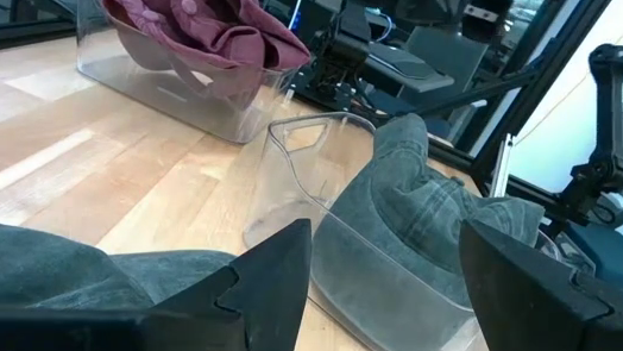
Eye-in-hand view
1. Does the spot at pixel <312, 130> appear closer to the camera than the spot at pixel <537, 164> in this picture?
Yep
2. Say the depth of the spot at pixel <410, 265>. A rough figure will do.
Roughly 310 millimetres from the viewpoint.
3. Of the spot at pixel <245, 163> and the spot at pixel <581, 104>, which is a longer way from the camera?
The spot at pixel <581, 104> lies farther out.
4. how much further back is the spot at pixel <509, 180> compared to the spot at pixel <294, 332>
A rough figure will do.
That's about 723 millimetres.
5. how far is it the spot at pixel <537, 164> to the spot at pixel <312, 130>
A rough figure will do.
approx 2086 millimetres
